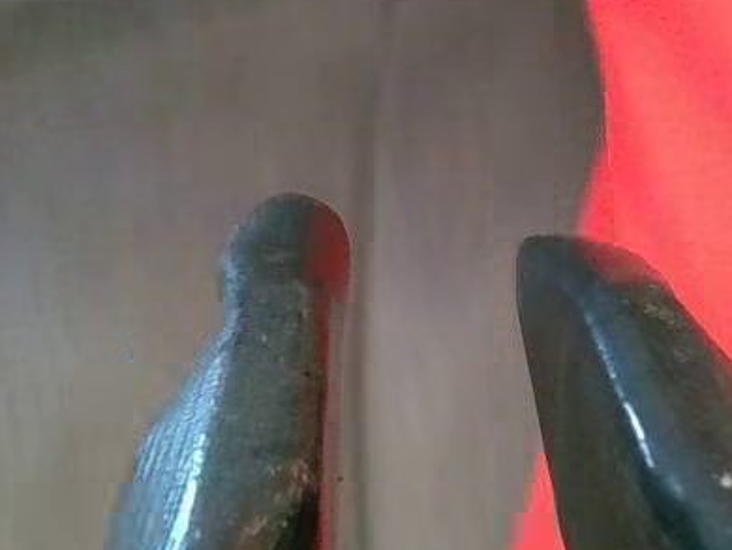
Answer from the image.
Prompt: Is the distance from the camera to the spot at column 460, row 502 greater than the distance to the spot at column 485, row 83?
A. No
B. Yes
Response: A.

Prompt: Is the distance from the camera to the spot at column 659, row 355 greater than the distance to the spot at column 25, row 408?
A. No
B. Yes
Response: A.

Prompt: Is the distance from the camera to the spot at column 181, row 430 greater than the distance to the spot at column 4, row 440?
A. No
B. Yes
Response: A.

